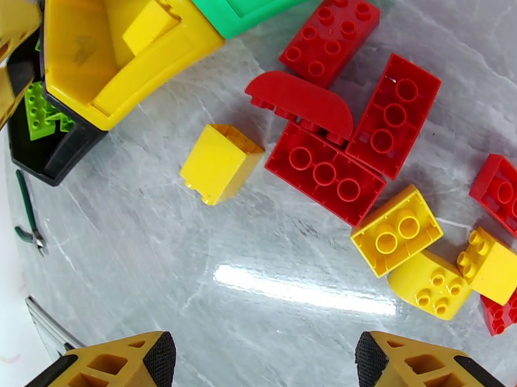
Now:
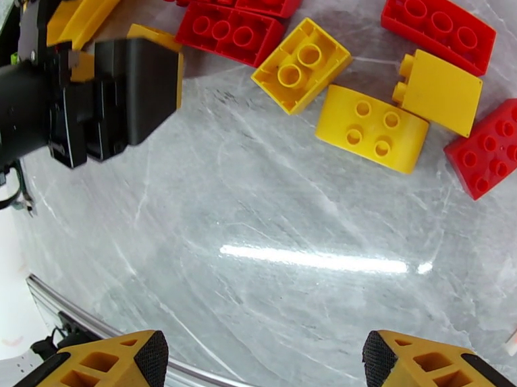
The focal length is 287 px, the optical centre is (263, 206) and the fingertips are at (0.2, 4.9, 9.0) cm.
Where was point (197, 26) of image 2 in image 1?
[294, 158]
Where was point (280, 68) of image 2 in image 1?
[379, 234]
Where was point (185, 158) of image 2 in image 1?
[252, 274]
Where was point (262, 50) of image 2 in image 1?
[367, 213]
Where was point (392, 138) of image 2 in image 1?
[450, 300]
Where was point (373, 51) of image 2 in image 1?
[453, 214]
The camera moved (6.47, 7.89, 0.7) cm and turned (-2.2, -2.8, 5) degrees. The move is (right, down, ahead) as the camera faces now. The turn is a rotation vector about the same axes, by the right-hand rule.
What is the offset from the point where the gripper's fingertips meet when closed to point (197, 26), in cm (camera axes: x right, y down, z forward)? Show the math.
Match in image 1: (294, 158)
Lens distortion: too large to triangulate
Depth ≈ 14.9 cm
Right of the camera ≈ -4.2 cm
Down from the camera ≈ -11.4 cm
From the fingertips = (right, down, depth) − fingertips = (-4.2, -11.4, 14.9) − (0.2, 4.9, 9.0) = (-4.4, -16.3, 5.9) cm
Between the fingers? no
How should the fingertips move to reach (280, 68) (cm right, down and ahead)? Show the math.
Match in image 1: (379, 234)
Lens distortion: too large to triangulate
Depth ≈ 14.1 cm
Right of the camera ≈ 0.9 cm
Down from the camera ≈ -7.5 cm
From the fingertips = (right, down, depth) − fingertips = (0.9, -7.5, 14.1) − (0.2, 4.9, 9.0) = (0.7, -12.4, 5.1) cm
Between the fingers? no
